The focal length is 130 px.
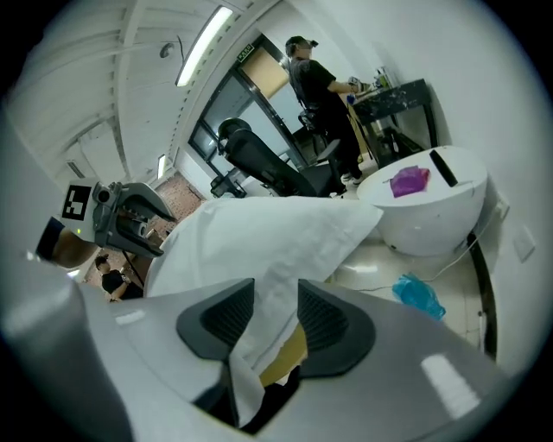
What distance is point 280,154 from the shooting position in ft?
9.127

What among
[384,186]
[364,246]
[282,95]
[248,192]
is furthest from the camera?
[248,192]

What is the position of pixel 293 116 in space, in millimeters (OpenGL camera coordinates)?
(310, 1871, -2098)

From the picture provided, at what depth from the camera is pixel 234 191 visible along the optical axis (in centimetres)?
275.5

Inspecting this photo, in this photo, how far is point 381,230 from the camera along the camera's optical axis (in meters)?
0.641

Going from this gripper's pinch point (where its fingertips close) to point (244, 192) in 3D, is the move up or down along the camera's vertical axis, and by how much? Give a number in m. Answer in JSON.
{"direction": "up", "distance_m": 0.529}

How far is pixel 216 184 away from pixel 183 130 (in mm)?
1956

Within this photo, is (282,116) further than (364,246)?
Yes

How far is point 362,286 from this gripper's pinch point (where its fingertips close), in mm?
891

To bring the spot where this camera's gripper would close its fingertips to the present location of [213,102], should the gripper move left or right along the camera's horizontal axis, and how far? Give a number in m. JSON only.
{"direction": "left", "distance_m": 1.459}

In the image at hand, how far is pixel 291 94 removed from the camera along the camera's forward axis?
180.8 centimetres

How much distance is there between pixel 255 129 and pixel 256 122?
176 mm

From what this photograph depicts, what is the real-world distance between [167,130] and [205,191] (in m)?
2.421

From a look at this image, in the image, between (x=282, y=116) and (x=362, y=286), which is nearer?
(x=362, y=286)

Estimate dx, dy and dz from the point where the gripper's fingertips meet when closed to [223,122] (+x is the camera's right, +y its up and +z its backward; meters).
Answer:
(-0.273, 0.543, -0.464)

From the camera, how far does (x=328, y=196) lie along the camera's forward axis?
812 millimetres

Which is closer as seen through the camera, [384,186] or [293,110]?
[384,186]

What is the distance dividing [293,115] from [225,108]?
159.9cm

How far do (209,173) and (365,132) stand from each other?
4102 millimetres

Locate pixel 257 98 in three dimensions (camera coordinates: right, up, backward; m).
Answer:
(-0.383, 2.263, -2.015)

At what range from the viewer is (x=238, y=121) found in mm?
565

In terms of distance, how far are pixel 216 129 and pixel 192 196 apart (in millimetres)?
2781

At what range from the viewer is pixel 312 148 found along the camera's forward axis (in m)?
2.475

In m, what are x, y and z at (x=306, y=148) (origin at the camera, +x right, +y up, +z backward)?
(0.618, 1.400, -2.533)

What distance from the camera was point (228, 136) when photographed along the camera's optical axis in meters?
0.661

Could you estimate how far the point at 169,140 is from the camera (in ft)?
9.158

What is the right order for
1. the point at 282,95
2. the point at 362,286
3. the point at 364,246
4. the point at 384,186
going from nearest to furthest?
the point at 384,186 → the point at 362,286 → the point at 364,246 → the point at 282,95
